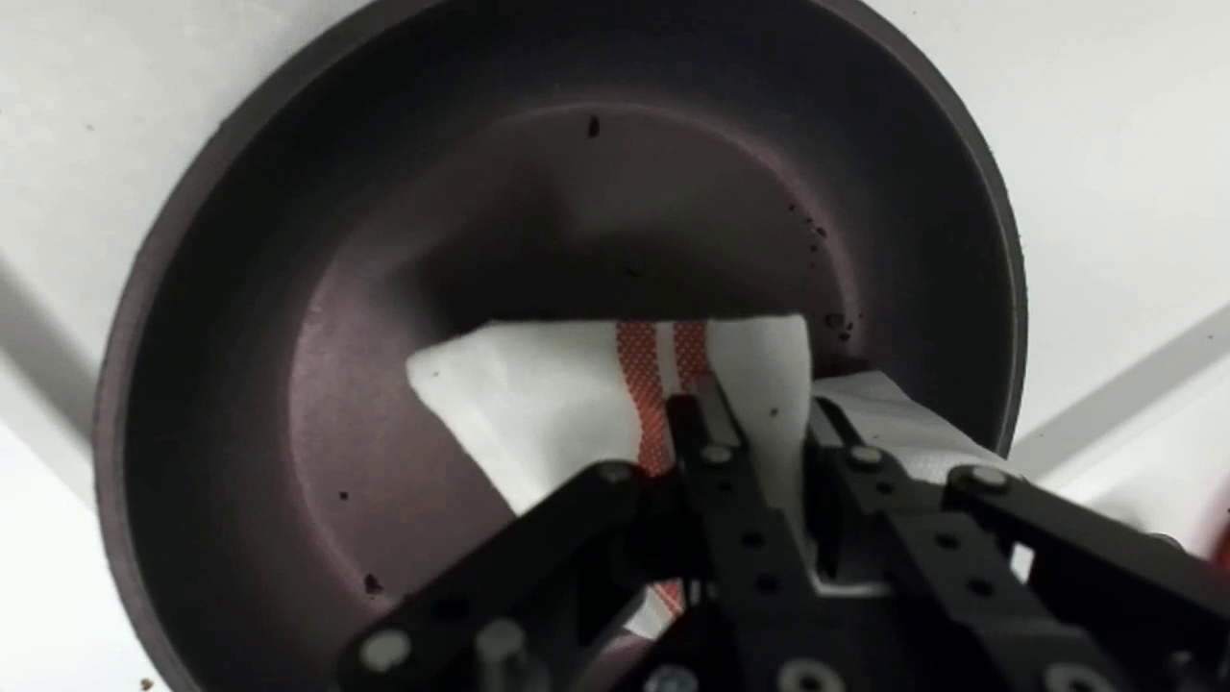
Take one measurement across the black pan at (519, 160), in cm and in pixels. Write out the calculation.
Physical size: about 27.1 cm
Edge pixels: (96, 428), (976, 129)
Size in the image = sqrt((976 - 96)^2 + (428 - 129)^2) = 929 px
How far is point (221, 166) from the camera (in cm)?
17.4
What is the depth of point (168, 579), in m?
0.205
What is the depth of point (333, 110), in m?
0.188
